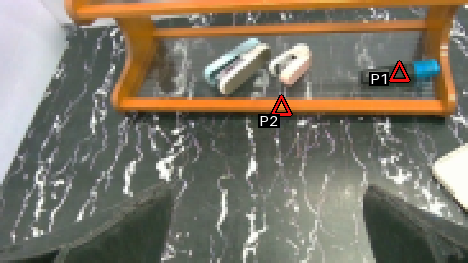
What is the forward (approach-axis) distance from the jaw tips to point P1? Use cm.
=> 28.9 cm.
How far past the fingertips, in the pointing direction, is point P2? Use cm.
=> 26.0 cm.
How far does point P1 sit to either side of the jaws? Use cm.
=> Right: 18.1 cm.
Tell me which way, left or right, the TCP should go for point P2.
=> Right.
